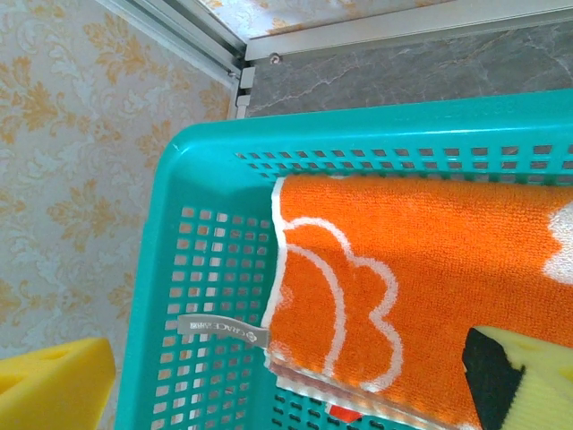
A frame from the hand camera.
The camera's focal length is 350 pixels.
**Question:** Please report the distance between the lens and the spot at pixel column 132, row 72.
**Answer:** Its depth is about 307 mm.

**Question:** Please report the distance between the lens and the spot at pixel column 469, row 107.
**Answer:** Its depth is about 133 mm.

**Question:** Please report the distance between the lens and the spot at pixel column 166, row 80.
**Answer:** Its depth is about 338 mm.

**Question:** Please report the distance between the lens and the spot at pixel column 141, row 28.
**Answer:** Its depth is about 308 mm.

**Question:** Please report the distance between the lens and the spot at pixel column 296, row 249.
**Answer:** Its depth is about 225 mm.

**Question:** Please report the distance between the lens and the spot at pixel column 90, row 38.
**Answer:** Its depth is about 275 mm.

